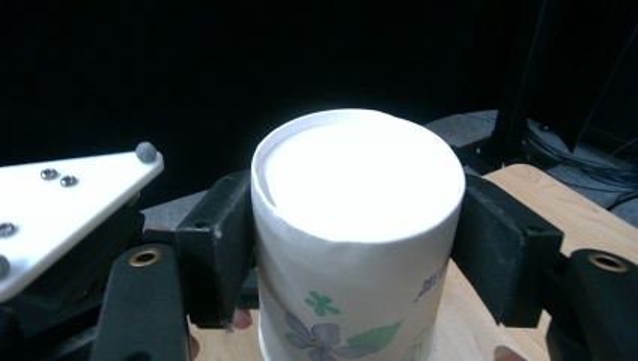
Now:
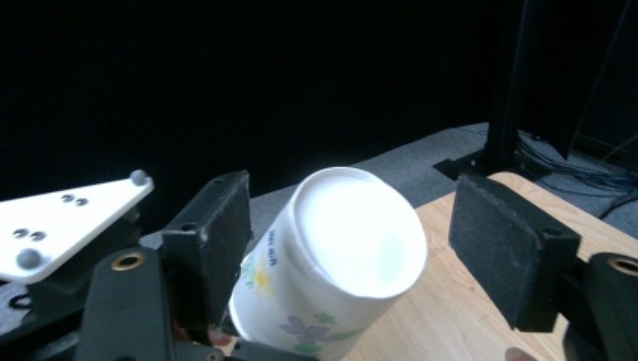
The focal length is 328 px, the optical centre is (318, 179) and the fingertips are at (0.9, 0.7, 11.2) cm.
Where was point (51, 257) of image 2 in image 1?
[25, 266]
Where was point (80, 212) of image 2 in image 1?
[67, 196]
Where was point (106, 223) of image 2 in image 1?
[104, 212]
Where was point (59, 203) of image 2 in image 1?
[37, 182]
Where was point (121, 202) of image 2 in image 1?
[123, 184]
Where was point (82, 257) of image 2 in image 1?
[70, 261]
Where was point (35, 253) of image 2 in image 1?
[2, 261]
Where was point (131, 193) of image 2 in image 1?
[137, 172]
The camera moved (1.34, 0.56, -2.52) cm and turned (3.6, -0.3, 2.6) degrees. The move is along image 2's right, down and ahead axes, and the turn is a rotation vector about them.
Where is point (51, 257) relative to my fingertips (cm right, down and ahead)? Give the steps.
Match in image 1: (25, 266)
Lens distortion: small
Without the rotation = (25, 266) rotated by (-3.6, 0.3, -2.6) degrees = (27, 301)
Parallax in y = 301 - 257 = 44 px
Pixels from centre = 301 - 179 = 122 px
Depth = (focal length × move down - pixels from centre × move ahead) / parallax = (328 × 0.56 - 122 × (-2.52)) / 44 = (183.68 - (-307.44)) / 44 = 491.12 / 44 = 11.2 cm
Right of the camera = (x - centre x) × depth / focal length = (51 - 318) × 11.2 / 328 = -9.1 cm
Down from the camera = (y - centre y) × depth / focal length = (257 - 179) × 11.2 / 328 = 2.7 cm
From the fingertips = (right, down, depth) - fingertips = (-9.1, 2.7, 11.2) - (0.9, 0.7, 11.2) = (-10.0, 2.0, 0.0) cm
If I closed now, would that point be between the fingertips? no
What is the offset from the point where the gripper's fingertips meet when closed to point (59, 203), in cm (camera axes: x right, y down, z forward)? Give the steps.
Match in image 1: (37, 182)
Lens distortion: small
Without the rotation = (37, 182) rotated by (-3.6, 0.3, -2.6) degrees = (40, 215)
Parallax in x = 40 - 59 = -19 px
Pixels from centre = 40 - 318 = -278 px
Depth = (focal length × move right - pixels from centre × move ahead) / parallax = (328 × 1.34 - (-278) × (-2.52)) / (-19) = (439.52 - 700.56) / (-19) = -261.04 / (-19) = 13.7 cm
Right of the camera = (x - centre x) × depth / focal length = (59 - 318) × 13.7 / 328 = -10.8 cm
Down from the camera = (y - centre y) × depth / focal length = (203 - 179) × 13.7 / 328 = 1.0 cm
From the fingertips = (right, down, depth) - fingertips = (-10.8, 1.0, 13.7) - (0.9, 0.7, 11.2) = (-11.7, 0.3, 2.5) cm
If I closed now, would that point be between the fingertips? no
